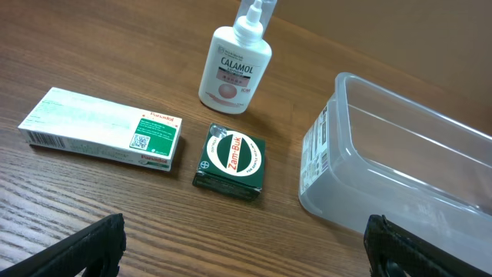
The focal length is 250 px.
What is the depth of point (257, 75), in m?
0.27
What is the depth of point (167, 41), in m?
0.37
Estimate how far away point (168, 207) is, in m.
0.22
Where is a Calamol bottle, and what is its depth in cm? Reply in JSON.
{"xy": [240, 52], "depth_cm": 24.3}
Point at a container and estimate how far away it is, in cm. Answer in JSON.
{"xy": [397, 162], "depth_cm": 33.4}
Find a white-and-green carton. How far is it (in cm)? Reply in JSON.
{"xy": [79, 123], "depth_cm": 20.8}
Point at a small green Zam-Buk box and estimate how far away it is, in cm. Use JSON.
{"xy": [231, 165], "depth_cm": 23.3}
